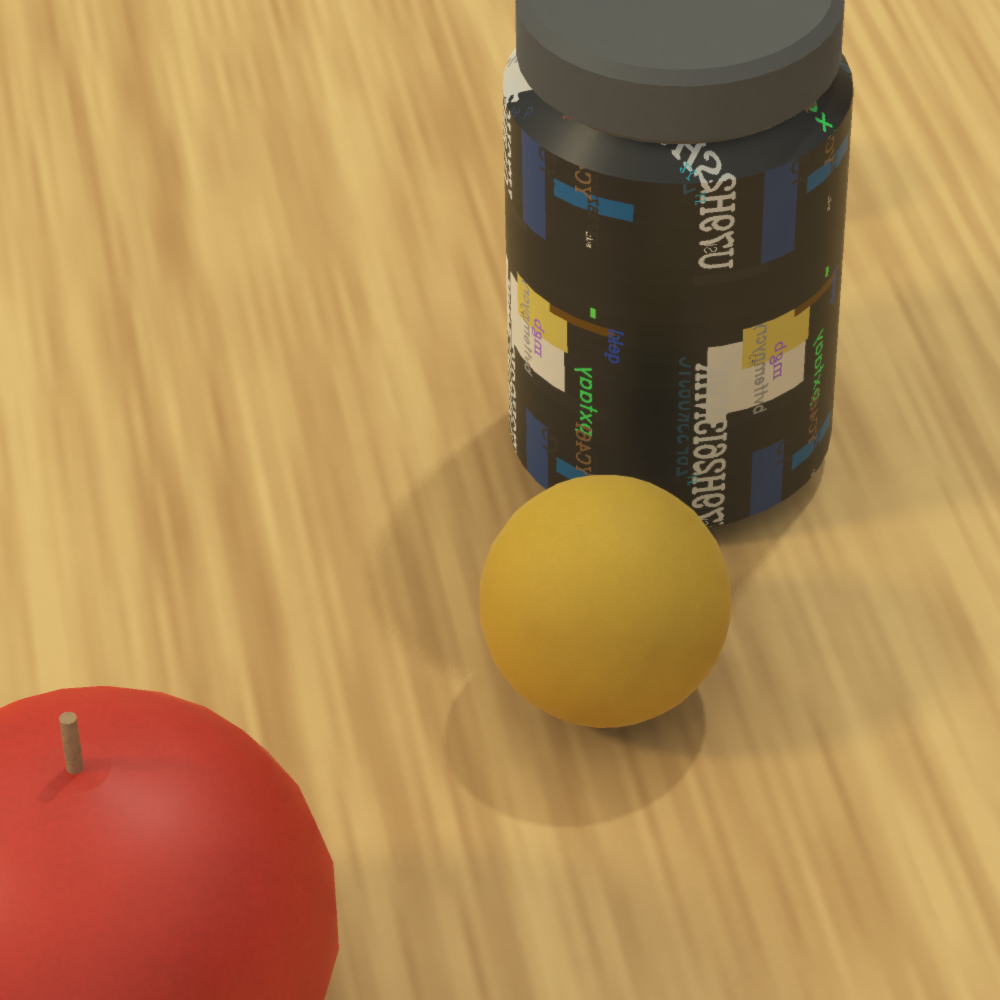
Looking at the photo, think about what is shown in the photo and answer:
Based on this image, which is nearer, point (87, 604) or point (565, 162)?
point (565, 162)

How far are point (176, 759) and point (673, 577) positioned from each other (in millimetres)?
106

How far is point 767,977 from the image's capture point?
52.6 centimetres

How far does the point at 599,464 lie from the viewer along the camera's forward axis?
59.4cm

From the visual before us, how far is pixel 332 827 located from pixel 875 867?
92 mm

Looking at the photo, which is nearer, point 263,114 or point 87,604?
point 87,604

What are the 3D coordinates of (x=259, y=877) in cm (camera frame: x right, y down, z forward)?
(-3.5, 5.5, 46.9)

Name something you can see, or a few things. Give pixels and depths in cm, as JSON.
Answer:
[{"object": "jar", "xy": [676, 243], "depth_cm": 55.7}]

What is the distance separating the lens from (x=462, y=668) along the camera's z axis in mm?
581

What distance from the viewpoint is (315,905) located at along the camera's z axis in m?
0.480

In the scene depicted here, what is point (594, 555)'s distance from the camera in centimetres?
54.2

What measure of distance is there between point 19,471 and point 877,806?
0.595 feet

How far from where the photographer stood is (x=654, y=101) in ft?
1.775

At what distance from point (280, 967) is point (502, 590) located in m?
0.100

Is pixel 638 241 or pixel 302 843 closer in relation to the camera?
pixel 302 843

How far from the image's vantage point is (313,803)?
0.557m

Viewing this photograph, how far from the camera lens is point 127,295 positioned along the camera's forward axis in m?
0.666

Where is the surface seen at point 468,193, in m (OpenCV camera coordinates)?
(-0.007, -0.065, 0.691)
